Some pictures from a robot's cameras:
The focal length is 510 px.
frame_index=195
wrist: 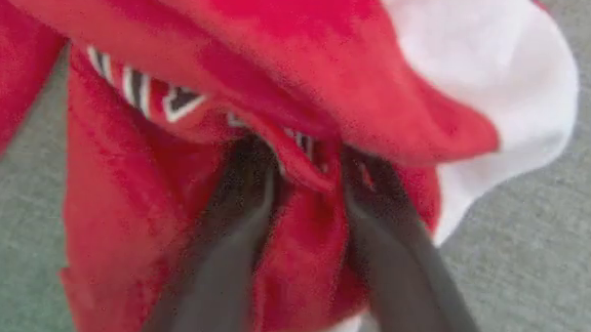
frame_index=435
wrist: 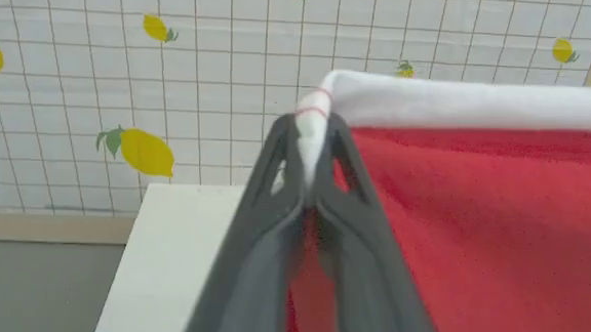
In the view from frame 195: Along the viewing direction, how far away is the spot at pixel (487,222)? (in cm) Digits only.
10.4

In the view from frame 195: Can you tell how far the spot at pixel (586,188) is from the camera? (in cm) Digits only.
10.6

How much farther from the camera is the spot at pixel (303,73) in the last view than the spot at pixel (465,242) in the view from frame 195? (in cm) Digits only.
60.9

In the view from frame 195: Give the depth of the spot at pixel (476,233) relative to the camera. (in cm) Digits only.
10.4

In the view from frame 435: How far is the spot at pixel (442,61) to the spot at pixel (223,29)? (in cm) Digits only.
32.0

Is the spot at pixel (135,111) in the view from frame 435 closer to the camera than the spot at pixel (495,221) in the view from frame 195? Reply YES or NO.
NO

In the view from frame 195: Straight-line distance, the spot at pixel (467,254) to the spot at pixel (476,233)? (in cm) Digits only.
0.5

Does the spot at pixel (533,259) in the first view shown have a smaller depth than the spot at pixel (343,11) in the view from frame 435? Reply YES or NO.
YES

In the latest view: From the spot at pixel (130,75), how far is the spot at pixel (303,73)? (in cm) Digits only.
24.7

